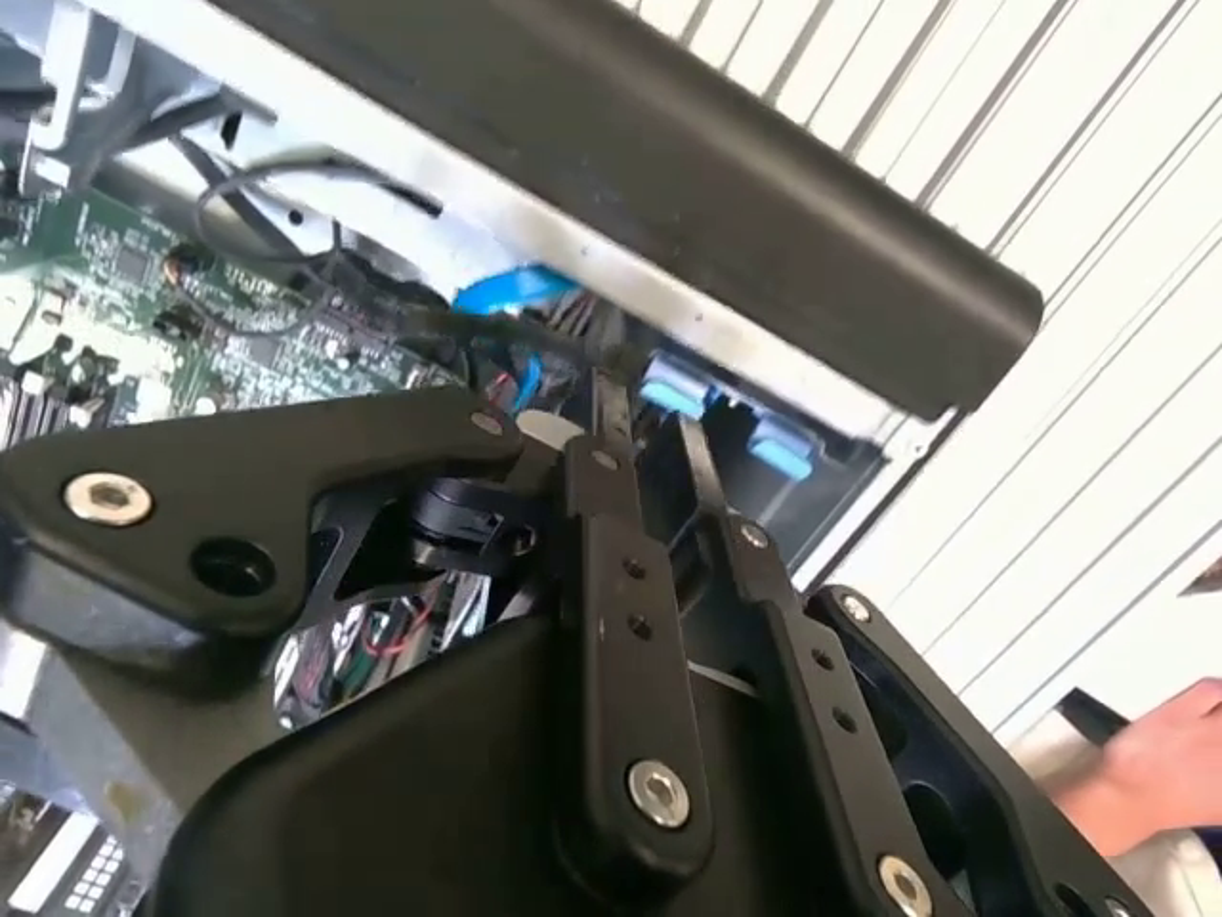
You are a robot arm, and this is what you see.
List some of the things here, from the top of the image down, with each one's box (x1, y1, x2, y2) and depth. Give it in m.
- black cable: [126, 94, 233, 149]; 0.191 m
- black cable: [170, 138, 319, 264]; 0.295 m
- black cable: [193, 160, 386, 264]; 0.216 m
- green circuit board: [0, 191, 430, 424]; 0.306 m
- blue cable: [453, 264, 579, 315]; 0.168 m
- blue plastic clip: [640, 355, 712, 420]; 0.180 m
- blue plastic clip: [748, 418, 821, 481]; 0.186 m

